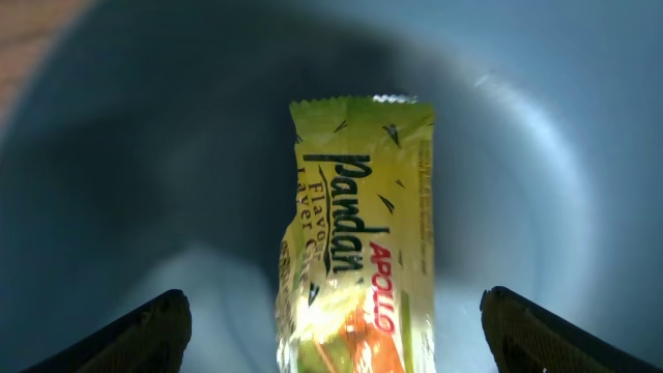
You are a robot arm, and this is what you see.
If you measured straight from the spot at <60, 31> to the spot at <73, 193> with a ruler, what would you get?
(1) 111 mm (2) 58 mm (3) 30 mm
2
camera distance: the spot at <354, 139> less than the spot at <259, 171>?
(1) No (2) Yes
2
how far between the spot at <354, 139> and the spot at <33, 312>
(1) 466 mm (2) 128 mm (3) 889 mm (4) 244 mm
2
Say the depth of the spot at <575, 318>.
(1) 116 mm (2) 209 mm (3) 36 mm (4) 65 mm
1
The spot at <575, 318> to the spot at <259, 171>, how far?
(1) 122 mm (2) 59 mm (3) 29 mm (4) 14 mm
1
Estimate how far from the lens the spot at <33, 312> is.
(1) 176 mm (2) 118 mm (3) 263 mm (4) 393 mm
2
Checking: how far is the spot at <529, 294> from my camera right now?
(1) 224 mm (2) 760 mm (3) 122 mm (4) 413 mm
3
